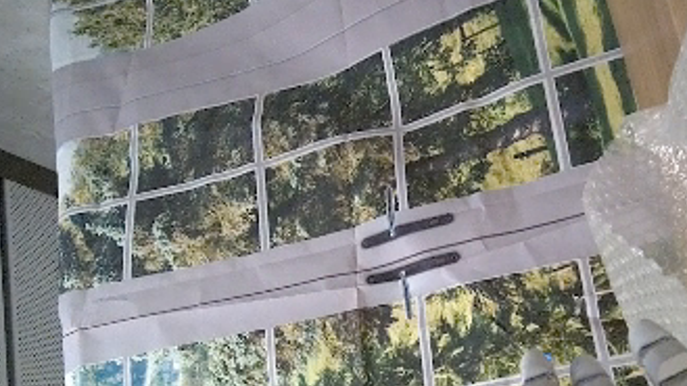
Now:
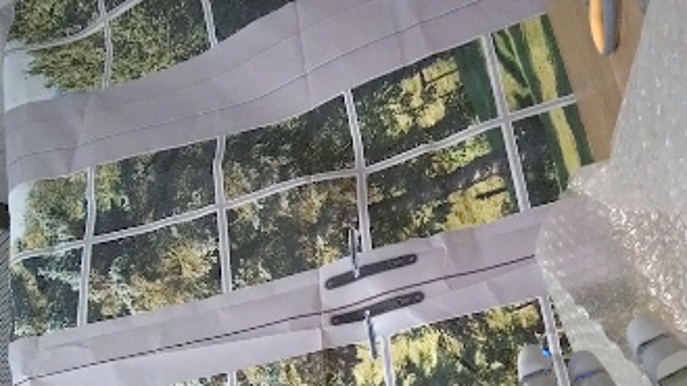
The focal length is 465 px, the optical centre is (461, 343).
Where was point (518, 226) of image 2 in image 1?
[559, 185]
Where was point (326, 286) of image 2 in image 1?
[362, 246]
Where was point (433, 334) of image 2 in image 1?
[468, 295]
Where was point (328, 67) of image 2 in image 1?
[367, 23]
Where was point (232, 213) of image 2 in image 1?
[271, 172]
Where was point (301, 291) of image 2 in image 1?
[338, 249]
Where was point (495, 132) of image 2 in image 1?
[537, 89]
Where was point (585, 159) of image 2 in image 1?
[632, 113]
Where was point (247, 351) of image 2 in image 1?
[284, 308]
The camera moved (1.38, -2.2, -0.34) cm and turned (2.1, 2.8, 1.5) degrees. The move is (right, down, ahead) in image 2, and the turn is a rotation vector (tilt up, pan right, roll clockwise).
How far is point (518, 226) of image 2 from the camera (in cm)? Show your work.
Same point in image 1: (559, 185)
Lens distortion: small, but non-square pixels can throw off triangulation
Depth by eye ≈ 55.6 cm
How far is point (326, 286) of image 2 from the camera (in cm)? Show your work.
Same point in image 1: (362, 246)
Lens distortion: small, but non-square pixels can throw off triangulation
Depth by eye ≈ 58.6 cm
